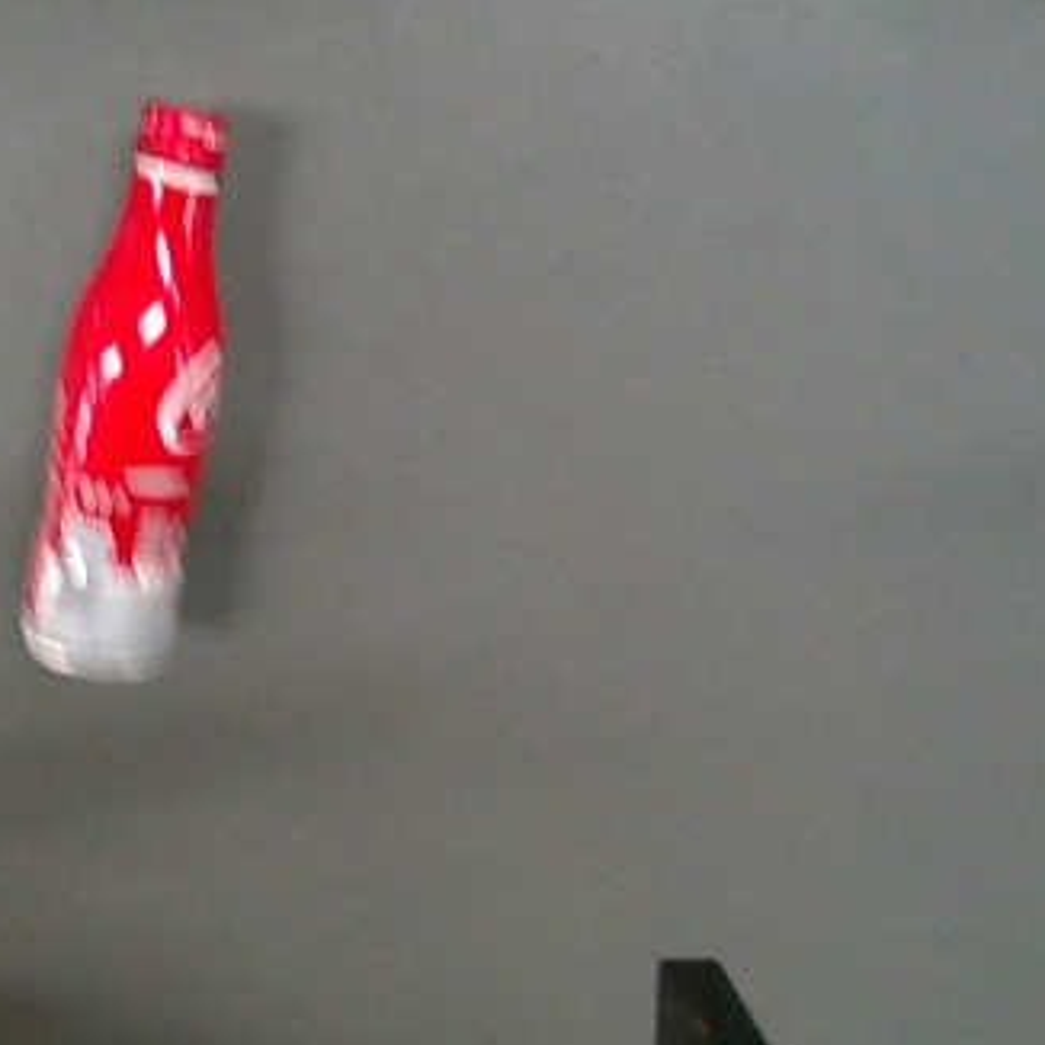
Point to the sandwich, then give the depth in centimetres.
I don't see a sandwich.

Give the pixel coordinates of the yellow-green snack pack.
There isn't a yellow-green snack pack in this view.

From this vantage point, how far off is the bottle in centimetres?
That's 39.0 cm.

